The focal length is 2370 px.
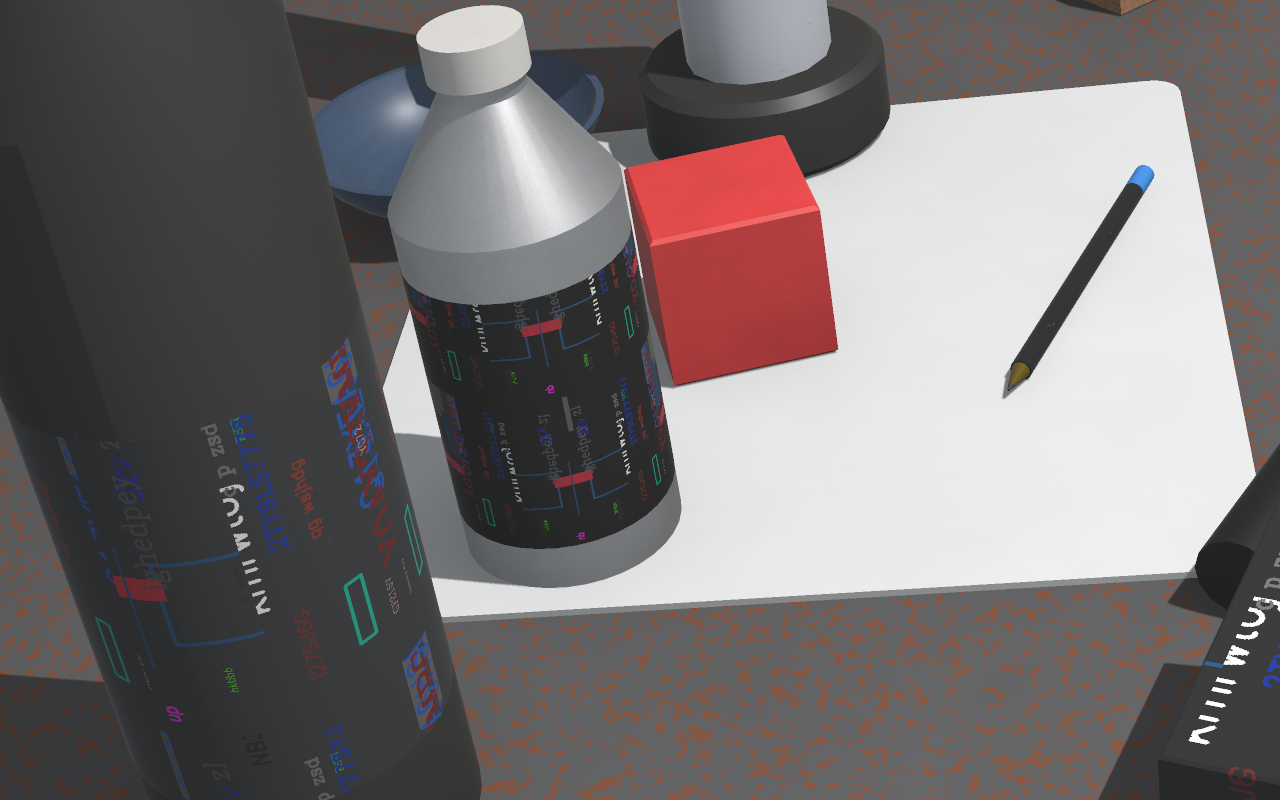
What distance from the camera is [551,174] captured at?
0.658 m

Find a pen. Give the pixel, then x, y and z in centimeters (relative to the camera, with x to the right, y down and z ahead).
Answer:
(1079, 276), at (15.0, -4.2, 80.8)

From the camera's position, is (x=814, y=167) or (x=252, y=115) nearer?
(x=252, y=115)

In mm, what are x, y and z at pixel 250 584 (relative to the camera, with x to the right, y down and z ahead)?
(-92, 44, 559)

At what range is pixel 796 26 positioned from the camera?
0.900 m

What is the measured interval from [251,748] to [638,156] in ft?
1.373

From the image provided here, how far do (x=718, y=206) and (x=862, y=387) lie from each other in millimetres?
76

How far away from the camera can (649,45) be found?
1.041 meters

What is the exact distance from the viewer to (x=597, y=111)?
0.919 metres

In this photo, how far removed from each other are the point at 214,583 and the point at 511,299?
5.63 inches

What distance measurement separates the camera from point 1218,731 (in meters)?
0.514

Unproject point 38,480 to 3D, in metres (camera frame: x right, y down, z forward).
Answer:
(-0.142, 0.019, 0.562)

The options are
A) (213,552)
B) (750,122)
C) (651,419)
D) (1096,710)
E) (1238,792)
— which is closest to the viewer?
(1238,792)

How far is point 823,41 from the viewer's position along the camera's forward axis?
914 mm

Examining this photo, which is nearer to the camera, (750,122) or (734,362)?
(734,362)

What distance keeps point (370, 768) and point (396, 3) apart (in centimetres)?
59.8

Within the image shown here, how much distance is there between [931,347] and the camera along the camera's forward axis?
79.8 centimetres

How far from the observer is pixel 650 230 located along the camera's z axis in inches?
30.62
